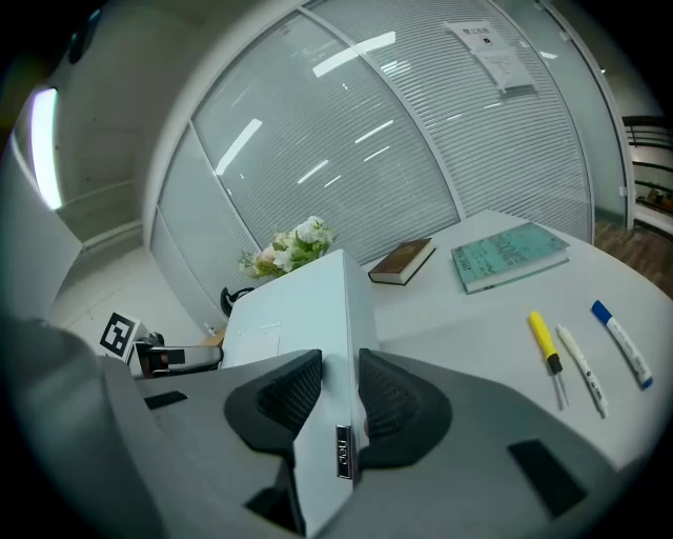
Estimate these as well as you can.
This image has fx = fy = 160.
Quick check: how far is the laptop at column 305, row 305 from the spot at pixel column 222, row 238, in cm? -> 130.0cm
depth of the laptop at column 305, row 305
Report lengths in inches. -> 5.4in
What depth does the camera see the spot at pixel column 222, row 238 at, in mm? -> 1064mm
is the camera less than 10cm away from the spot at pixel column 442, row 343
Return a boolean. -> false
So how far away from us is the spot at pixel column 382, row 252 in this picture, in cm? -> 81.8cm
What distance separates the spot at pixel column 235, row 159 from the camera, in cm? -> 78.1cm
